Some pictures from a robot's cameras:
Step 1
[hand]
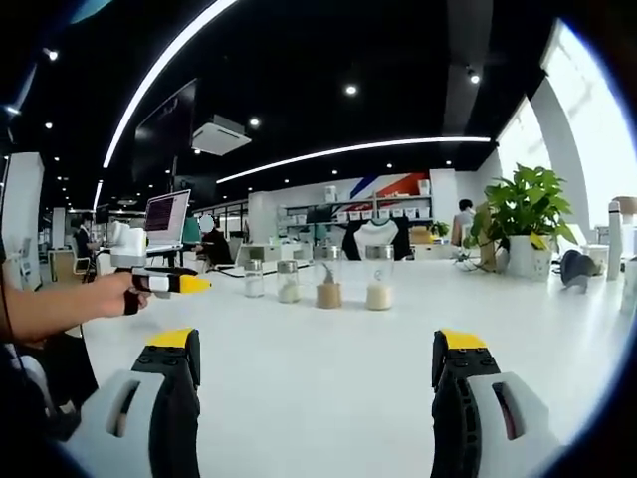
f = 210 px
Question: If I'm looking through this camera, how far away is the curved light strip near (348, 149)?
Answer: 3.75 m.

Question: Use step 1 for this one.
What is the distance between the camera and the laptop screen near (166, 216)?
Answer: 0.76 m.

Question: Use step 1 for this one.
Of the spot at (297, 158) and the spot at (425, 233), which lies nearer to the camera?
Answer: The spot at (425, 233).

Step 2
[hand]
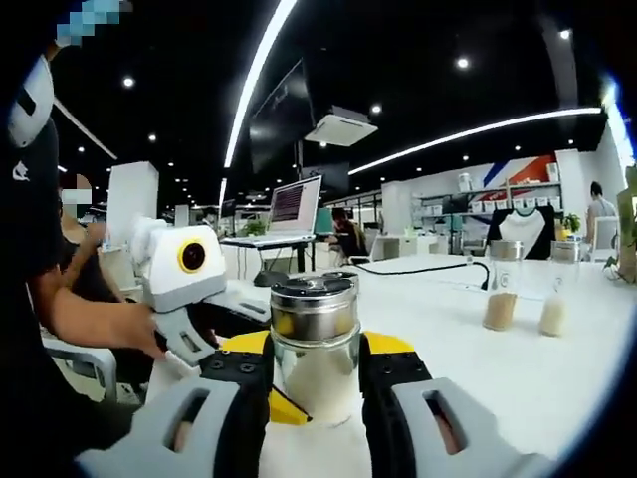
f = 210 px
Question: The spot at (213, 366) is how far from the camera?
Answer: 0.06 m.

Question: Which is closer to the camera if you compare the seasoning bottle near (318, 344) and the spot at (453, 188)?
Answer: The seasoning bottle near (318, 344).

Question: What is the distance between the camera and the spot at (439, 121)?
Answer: 2.93 m.

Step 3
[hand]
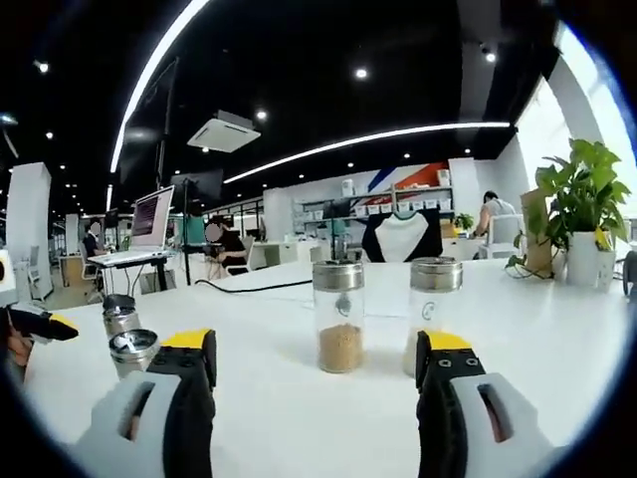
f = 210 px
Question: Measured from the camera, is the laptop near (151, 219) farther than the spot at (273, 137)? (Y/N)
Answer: N.

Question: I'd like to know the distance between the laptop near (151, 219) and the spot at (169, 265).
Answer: 1.38 m.

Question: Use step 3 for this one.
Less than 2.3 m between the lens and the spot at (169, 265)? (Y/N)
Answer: Y.

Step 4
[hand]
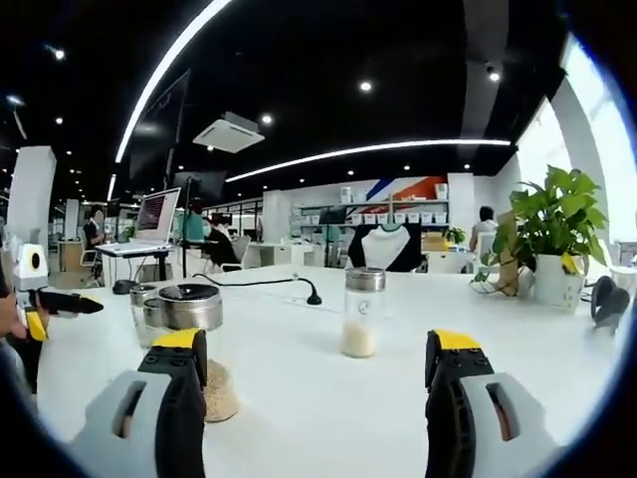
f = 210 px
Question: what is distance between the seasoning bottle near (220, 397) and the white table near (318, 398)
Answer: 0.10 m.

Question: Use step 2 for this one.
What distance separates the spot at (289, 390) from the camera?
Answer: 0.09 m.

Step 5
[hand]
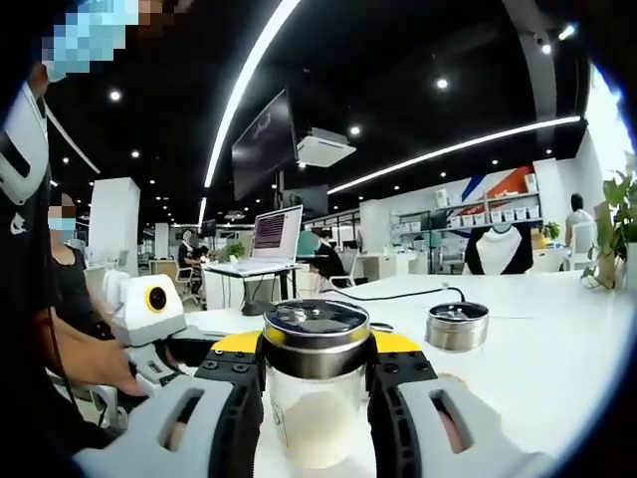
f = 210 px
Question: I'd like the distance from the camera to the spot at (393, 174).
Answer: 4.97 m.

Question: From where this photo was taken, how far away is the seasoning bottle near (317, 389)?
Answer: 0.08 m.

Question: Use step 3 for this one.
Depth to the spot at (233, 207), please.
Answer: 5.63 m.

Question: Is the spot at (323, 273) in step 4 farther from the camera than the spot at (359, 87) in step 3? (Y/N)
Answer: N.

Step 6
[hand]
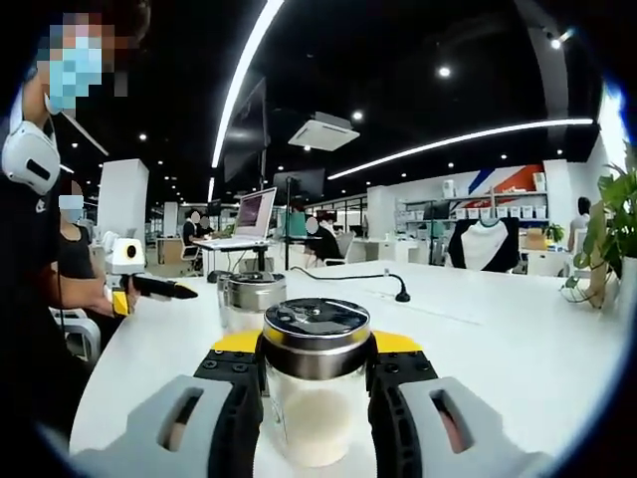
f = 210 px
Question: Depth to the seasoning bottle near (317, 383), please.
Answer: 0.08 m.

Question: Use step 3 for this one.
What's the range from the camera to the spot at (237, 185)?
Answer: 5.47 m.

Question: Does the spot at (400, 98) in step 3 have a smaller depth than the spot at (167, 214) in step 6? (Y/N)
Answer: Y.

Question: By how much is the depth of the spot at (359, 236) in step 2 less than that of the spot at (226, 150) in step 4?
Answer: 0.88 m.

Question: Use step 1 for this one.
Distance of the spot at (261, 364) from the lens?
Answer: 0.20 m.

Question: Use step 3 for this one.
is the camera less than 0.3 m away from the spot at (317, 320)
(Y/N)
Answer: Y.

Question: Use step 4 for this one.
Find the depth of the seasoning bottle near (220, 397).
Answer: 0.12 m.

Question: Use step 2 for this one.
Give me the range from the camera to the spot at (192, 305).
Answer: 0.15 m.

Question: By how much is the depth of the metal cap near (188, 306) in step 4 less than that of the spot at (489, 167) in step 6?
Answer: 3.42 m.

